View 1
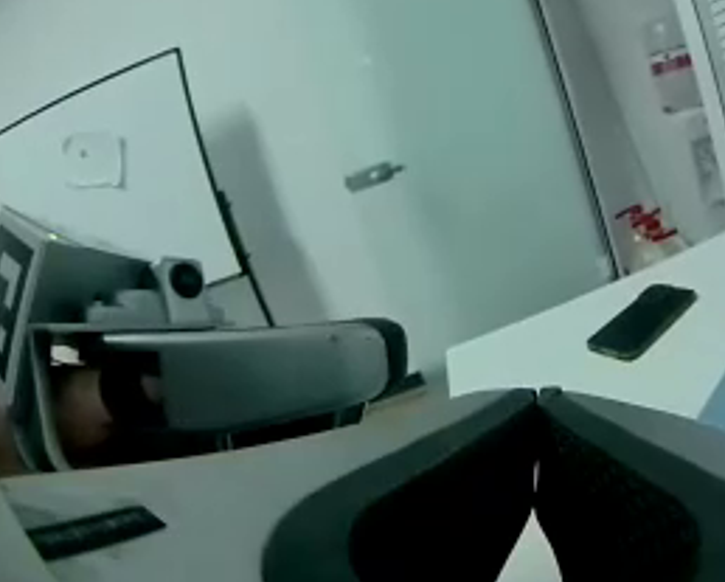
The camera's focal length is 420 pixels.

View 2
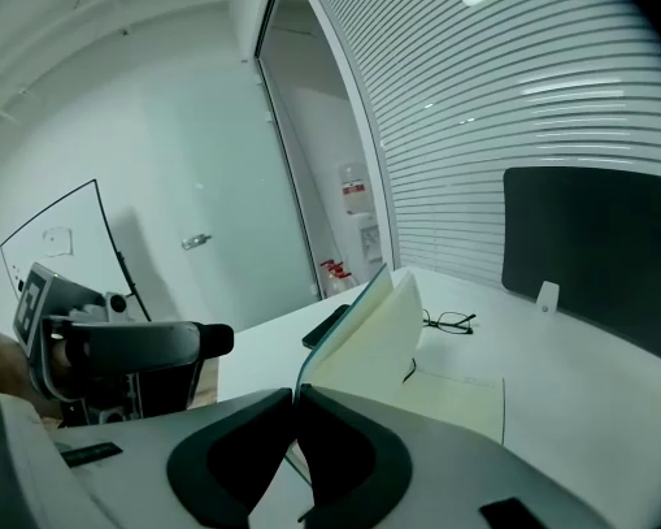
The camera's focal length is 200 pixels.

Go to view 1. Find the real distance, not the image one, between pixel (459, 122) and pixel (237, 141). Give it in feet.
3.2 feet.
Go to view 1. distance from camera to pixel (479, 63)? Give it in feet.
4.5 feet.
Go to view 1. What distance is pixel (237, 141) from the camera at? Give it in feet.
6.0 feet.
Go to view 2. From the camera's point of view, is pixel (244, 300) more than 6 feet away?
No.
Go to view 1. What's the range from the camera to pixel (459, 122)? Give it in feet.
4.7 feet.
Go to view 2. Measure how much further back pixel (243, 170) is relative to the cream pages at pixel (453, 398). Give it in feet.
3.4 feet.
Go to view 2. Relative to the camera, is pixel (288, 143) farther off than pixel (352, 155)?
No.
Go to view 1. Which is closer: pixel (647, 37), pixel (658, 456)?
Pixel (658, 456).
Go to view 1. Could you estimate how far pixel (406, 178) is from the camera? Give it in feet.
5.1 feet.
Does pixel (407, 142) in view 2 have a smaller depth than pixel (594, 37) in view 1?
Yes.
